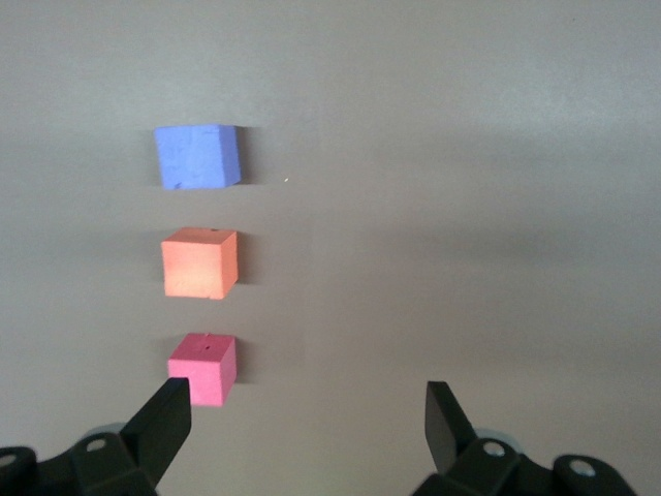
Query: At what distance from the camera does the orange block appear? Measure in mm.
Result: 411 mm.
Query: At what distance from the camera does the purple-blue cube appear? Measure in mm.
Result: 378 mm.
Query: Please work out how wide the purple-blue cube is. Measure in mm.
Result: 77 mm.
